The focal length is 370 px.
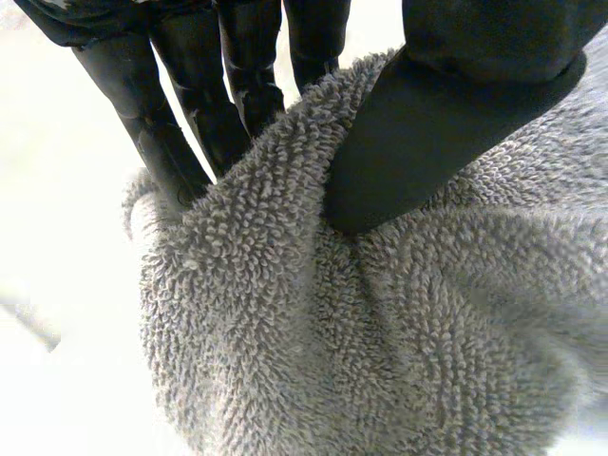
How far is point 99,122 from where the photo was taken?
0.536 m

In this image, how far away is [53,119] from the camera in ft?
1.697

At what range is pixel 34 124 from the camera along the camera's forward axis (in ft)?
1.683

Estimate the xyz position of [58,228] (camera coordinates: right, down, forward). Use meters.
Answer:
(-0.373, -0.004, 0.559)

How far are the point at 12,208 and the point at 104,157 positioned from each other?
0.484ft

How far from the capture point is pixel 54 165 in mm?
534

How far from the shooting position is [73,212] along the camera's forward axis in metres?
0.560

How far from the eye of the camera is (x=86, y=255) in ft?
1.911

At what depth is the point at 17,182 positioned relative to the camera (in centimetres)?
52.7

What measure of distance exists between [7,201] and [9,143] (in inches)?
3.28

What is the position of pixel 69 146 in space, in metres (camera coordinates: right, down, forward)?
(-0.339, -0.122, 0.533)

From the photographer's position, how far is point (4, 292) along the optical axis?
561 millimetres

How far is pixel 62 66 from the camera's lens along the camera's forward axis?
502 millimetres

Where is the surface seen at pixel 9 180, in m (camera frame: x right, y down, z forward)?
(-0.417, -0.071, 0.523)

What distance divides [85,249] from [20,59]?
273 millimetres
